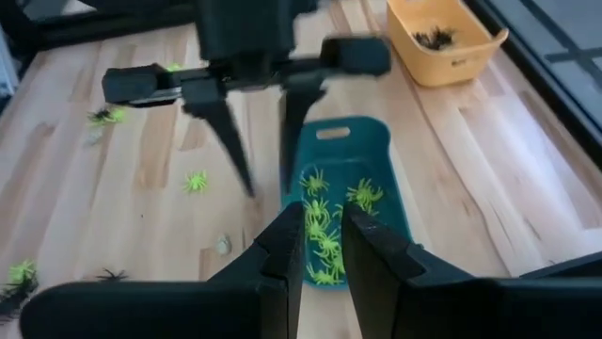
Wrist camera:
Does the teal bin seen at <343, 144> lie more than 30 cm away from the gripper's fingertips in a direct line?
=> No
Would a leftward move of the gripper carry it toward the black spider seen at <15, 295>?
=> Yes
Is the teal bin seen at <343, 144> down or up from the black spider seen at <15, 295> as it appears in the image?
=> Up
